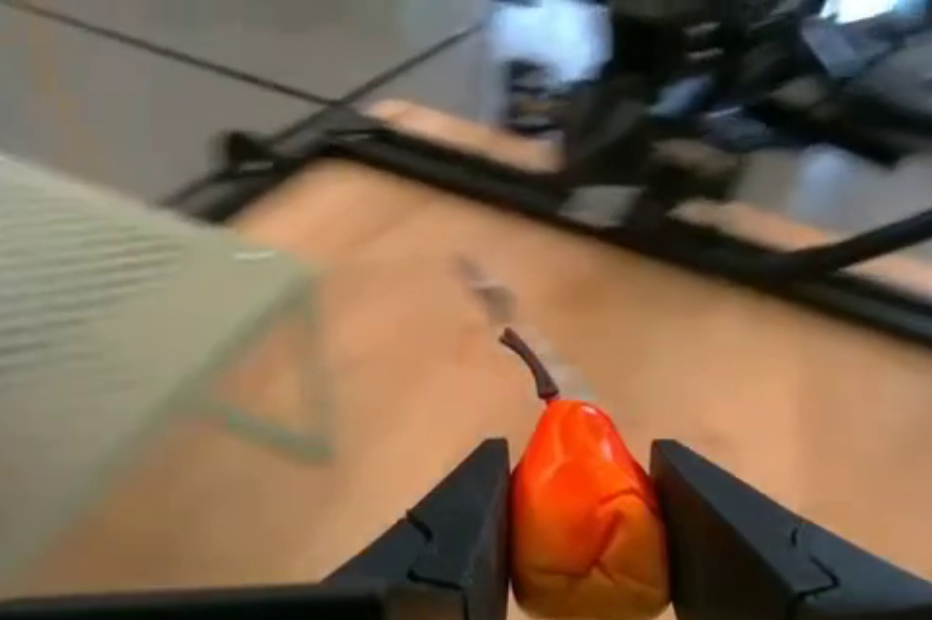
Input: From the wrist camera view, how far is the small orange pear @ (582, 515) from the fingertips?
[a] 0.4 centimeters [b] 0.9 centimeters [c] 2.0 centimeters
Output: c
